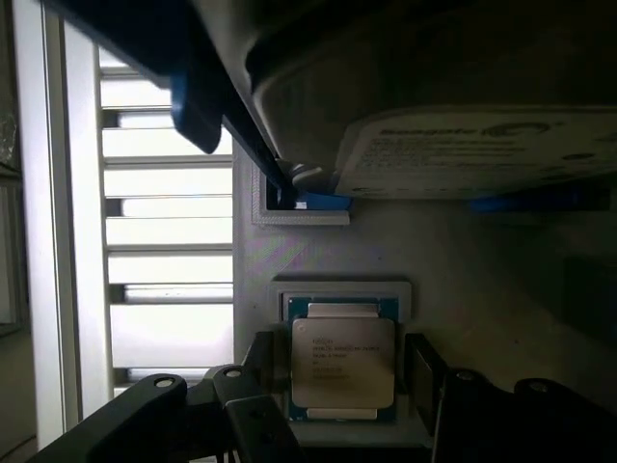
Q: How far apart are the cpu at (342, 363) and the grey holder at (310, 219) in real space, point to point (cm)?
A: 6.4
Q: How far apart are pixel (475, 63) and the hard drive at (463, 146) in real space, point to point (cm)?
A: 2.8
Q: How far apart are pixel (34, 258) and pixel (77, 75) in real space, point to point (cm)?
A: 8.6
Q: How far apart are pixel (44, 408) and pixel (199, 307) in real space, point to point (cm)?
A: 8.8
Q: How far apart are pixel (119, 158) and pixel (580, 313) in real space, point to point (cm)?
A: 21.3
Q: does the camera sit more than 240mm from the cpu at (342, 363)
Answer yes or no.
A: No
